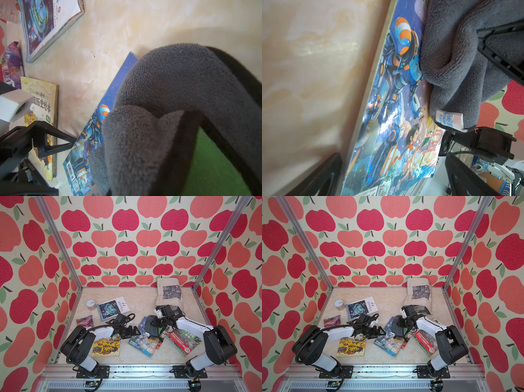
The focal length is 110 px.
To center on the cloth at [460, 56], the arm must translate right.
In gripper coordinates, the offset from the fingertips to the cover at [391, 116] is 2 mm left, 18 mm up and 29 mm forward.
The depth of the cloth at [460, 56] is 109 mm.
